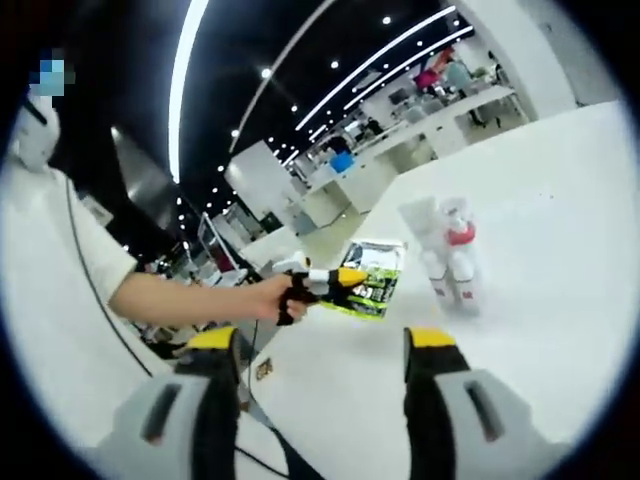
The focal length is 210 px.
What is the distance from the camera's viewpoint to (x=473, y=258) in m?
0.214

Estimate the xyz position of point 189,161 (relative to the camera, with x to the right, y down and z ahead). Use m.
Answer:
(-2.492, -1.432, 3.204)

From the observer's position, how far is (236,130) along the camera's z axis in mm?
3378

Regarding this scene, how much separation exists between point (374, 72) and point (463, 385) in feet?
21.360

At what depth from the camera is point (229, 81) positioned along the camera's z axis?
2.064 metres

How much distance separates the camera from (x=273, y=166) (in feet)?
15.156

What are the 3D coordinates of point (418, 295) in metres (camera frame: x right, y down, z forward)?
(0.185, 0.111, 0.358)

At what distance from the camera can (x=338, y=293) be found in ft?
1.114

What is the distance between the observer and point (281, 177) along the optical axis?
4660mm

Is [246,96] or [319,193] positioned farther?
[319,193]

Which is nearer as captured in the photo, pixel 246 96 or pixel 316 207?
pixel 246 96

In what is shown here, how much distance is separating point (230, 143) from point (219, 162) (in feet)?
2.059

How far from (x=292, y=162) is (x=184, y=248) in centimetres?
329.9

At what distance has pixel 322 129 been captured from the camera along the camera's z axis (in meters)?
5.338

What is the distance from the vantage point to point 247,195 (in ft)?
15.108

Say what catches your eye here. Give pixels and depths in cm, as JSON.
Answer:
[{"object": "bottles", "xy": [447, 262], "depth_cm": 24.5}, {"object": "green-and-white sachet", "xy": [370, 283], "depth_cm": 32.4}]

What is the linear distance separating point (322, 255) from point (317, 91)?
3.855 metres

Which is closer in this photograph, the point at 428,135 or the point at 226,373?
the point at 226,373
